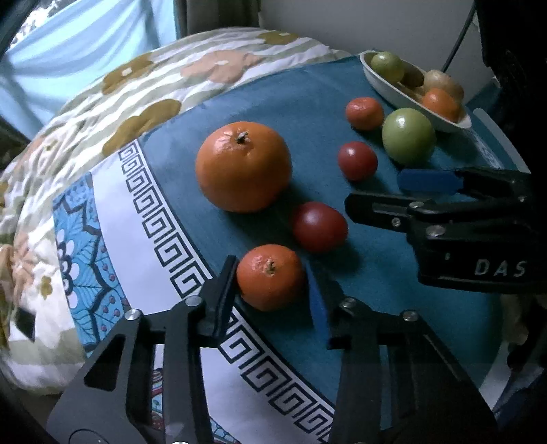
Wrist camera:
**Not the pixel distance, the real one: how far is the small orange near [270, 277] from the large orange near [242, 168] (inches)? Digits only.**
2.3

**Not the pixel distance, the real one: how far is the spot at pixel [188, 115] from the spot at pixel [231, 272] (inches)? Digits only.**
6.8

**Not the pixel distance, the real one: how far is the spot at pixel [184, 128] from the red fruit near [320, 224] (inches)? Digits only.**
6.3

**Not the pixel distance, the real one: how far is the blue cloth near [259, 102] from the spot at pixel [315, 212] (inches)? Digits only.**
5.8

